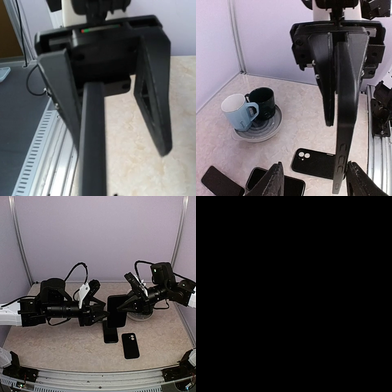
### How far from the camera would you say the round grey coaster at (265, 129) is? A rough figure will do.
460 mm

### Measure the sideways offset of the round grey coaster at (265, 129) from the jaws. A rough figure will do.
left 158 mm

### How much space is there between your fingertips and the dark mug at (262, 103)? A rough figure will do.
376 mm

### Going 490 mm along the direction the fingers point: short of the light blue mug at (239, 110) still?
nope

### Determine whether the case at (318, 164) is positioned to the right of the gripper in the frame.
yep

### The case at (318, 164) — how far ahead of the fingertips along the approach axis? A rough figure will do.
195 mm

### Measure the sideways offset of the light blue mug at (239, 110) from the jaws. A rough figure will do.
left 211 mm

